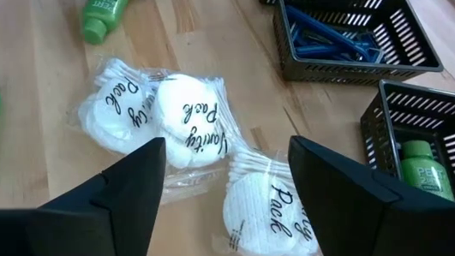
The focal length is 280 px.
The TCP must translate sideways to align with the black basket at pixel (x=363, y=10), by 175 mm to the right.
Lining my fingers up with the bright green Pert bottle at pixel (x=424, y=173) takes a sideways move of 175 mm to the right.
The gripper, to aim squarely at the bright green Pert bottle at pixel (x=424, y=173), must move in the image down.
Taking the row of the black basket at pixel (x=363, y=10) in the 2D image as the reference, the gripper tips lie below it.
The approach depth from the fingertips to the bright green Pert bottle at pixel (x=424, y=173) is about 105 mm.
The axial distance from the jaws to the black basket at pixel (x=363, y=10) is 251 mm.
